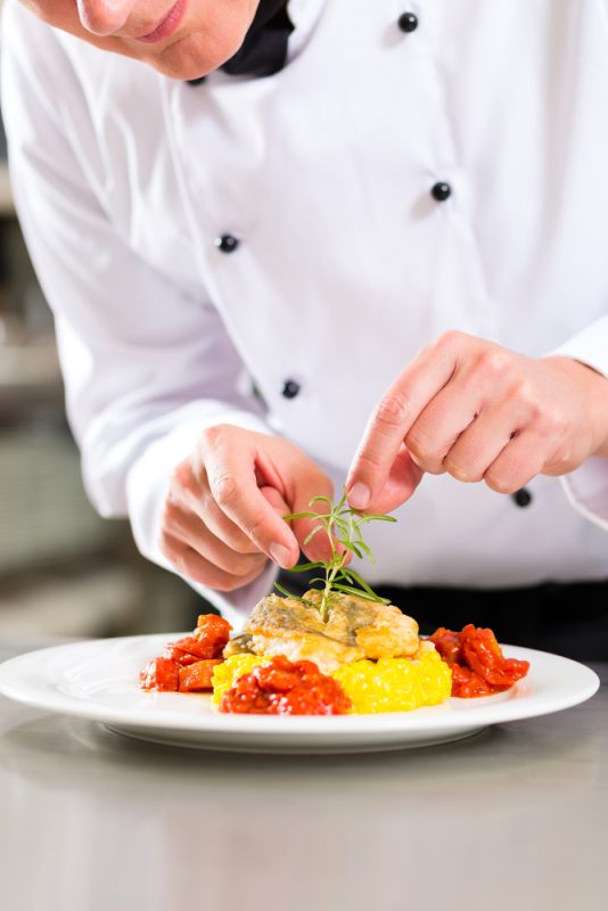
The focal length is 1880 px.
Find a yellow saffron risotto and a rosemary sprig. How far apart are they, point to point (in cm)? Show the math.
Yellow saffron risotto: at (366, 680), depth ≈ 86.8 cm
Rosemary sprig: at (337, 564), depth ≈ 93.3 cm
Gap across the image ≈ 5.1 cm
Depth gap = 93.3 - 86.8 = 6.5 cm
Total distance = √(gap across the image² + depth gap²) = √(5.1² + 6.5²) = 8.3 cm
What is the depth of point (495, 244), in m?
1.11
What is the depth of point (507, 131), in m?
1.09
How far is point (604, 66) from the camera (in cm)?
106.4
